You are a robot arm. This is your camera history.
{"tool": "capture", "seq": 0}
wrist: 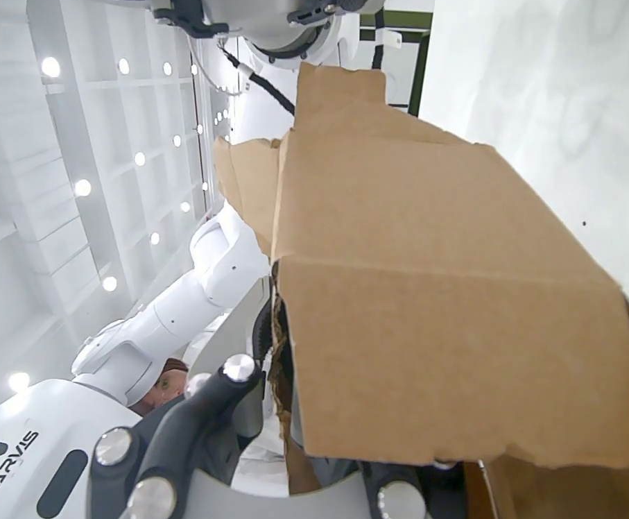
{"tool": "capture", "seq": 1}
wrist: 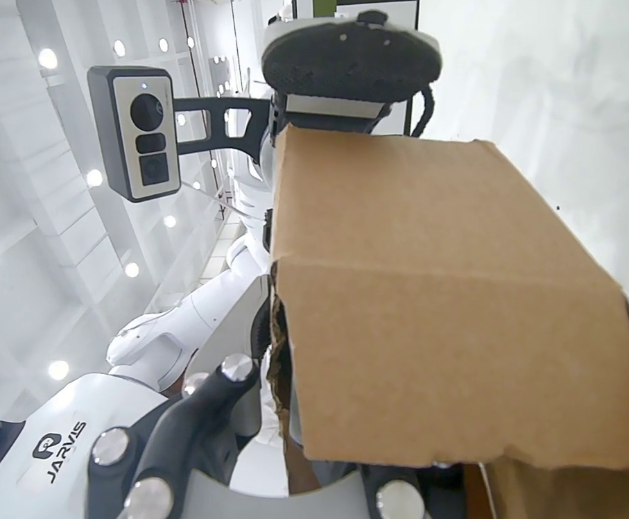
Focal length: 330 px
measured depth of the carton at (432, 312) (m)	0.06
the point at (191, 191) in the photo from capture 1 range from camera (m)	6.52
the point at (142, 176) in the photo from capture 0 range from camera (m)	5.27
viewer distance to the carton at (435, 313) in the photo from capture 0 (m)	0.06
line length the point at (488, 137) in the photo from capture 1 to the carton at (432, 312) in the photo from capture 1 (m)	0.34
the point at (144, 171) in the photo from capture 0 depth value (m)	5.29
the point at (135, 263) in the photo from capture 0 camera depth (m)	5.29
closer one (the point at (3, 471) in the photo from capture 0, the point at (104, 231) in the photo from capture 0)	point at (3, 471) in the photo from capture 0
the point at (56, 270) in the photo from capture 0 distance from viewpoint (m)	4.00
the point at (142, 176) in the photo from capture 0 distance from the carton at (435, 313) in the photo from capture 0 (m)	6.10
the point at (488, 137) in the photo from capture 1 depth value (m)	0.34
